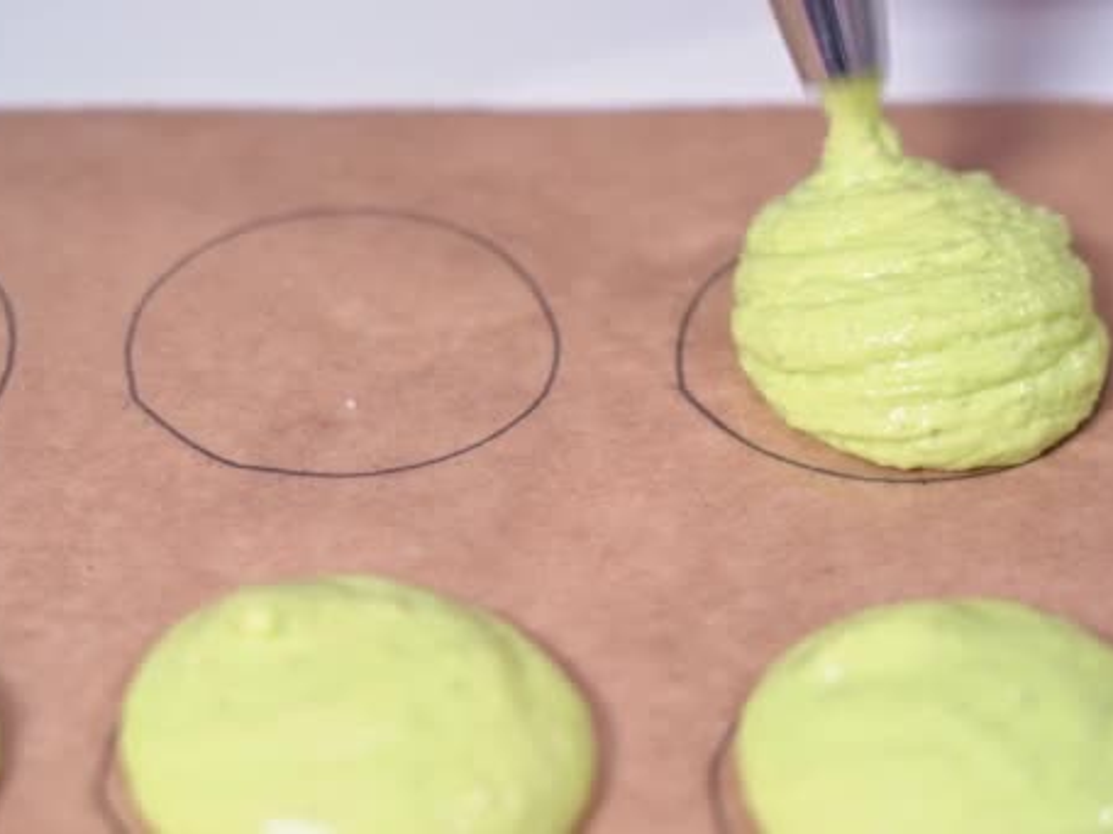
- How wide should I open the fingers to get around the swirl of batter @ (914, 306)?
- about 3.2 cm
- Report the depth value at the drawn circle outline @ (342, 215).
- about 26.4 cm
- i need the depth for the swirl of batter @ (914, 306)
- about 23.4 cm
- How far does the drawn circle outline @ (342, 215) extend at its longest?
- about 4.0 cm
